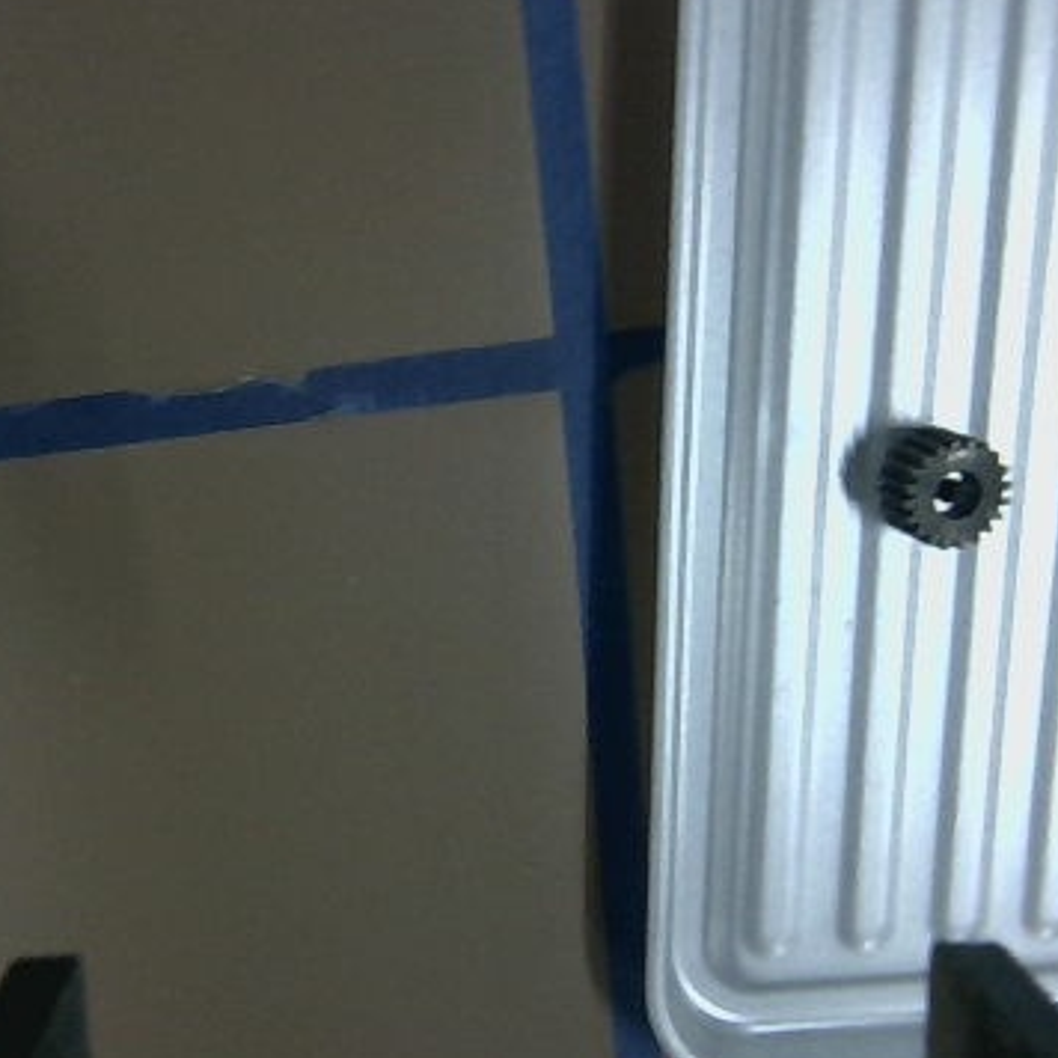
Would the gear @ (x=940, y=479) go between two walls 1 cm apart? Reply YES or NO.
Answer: NO
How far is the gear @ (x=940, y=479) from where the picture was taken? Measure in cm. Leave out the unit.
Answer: 25.3
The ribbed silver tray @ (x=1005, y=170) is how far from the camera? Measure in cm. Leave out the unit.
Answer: 25.3
